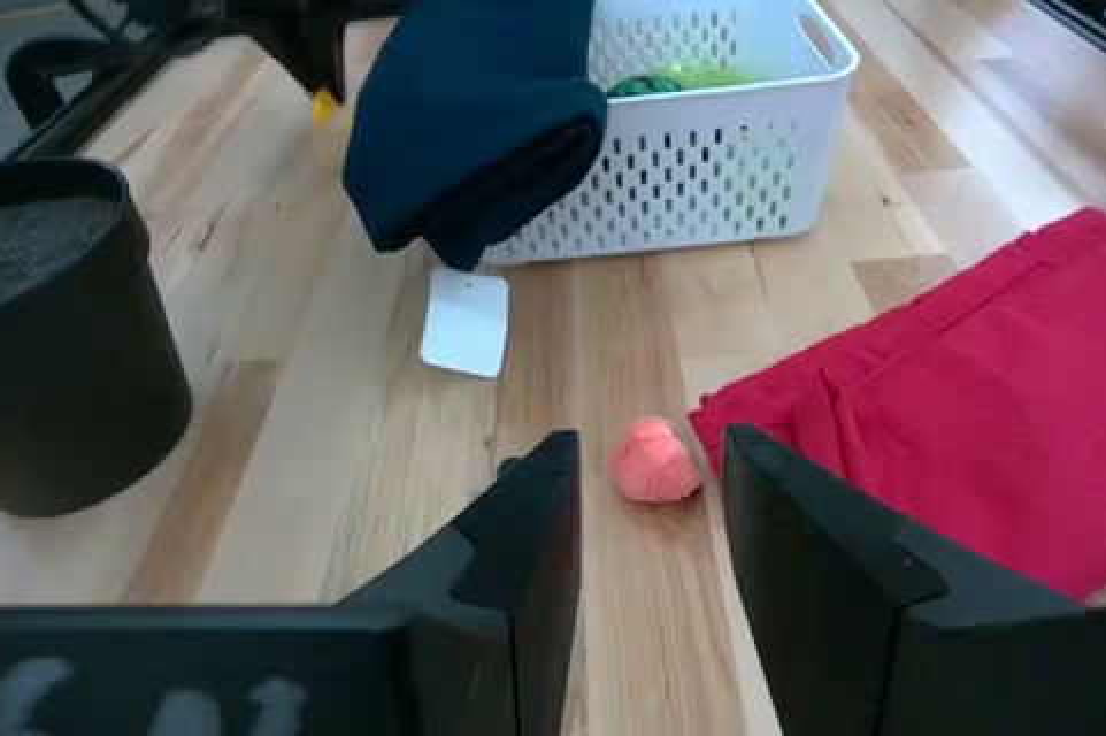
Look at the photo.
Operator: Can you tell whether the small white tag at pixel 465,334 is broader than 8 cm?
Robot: No.
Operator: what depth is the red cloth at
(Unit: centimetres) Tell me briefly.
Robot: 27 cm from the camera.
